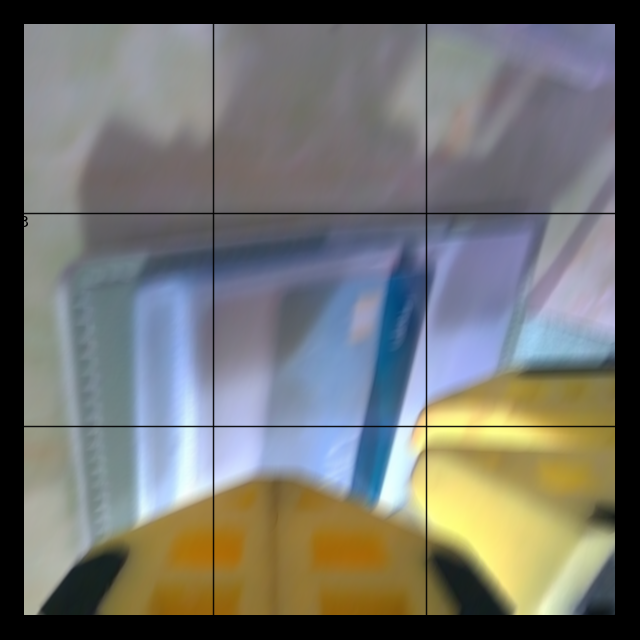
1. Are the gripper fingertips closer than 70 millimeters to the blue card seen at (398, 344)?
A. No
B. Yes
B.
